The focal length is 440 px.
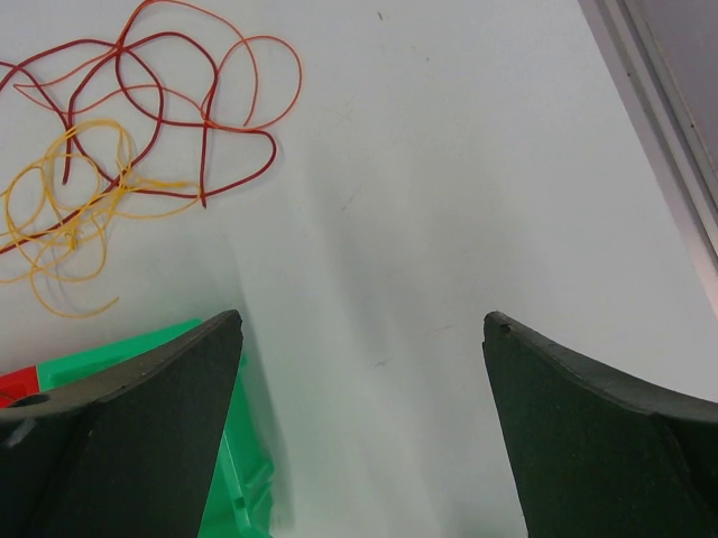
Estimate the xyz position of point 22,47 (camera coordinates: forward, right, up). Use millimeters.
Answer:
(422, -331, 218)

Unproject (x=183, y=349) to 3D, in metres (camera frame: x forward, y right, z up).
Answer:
(0.106, -0.044, -0.019)

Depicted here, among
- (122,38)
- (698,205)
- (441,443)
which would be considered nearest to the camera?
(441,443)

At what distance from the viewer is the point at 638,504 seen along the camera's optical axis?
0.067 metres

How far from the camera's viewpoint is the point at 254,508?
0.935 ft

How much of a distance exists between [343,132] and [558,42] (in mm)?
206

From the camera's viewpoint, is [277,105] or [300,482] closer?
[300,482]

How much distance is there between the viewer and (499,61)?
386 millimetres

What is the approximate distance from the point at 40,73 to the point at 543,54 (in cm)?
47.1

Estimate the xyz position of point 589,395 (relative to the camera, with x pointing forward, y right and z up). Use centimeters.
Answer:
(7.9, 4.1, -2.2)

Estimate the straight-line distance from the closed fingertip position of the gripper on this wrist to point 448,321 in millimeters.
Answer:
224

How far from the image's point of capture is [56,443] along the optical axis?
61 millimetres

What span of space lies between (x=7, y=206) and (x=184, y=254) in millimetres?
180

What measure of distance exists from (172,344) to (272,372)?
10.41 inches

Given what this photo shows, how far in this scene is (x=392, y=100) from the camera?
0.389 meters

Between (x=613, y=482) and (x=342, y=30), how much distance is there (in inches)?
16.61

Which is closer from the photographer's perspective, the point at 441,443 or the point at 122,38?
the point at 441,443

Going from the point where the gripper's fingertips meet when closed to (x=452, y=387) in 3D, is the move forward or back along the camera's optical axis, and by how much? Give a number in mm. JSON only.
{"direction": "forward", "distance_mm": 205}

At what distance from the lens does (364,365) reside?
36.1 centimetres

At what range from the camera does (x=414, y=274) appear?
368 mm

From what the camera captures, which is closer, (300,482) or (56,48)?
(300,482)

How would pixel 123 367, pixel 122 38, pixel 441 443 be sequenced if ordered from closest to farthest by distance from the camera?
1. pixel 123 367
2. pixel 441 443
3. pixel 122 38

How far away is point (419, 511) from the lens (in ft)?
1.130

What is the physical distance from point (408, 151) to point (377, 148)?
2.8cm

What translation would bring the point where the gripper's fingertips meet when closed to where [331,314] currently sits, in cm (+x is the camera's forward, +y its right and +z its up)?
(21.9, -2.6, -1.9)

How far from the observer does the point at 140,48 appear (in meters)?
0.413

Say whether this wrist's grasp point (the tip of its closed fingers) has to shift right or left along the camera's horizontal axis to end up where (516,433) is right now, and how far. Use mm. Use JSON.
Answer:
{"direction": "right", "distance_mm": 42}
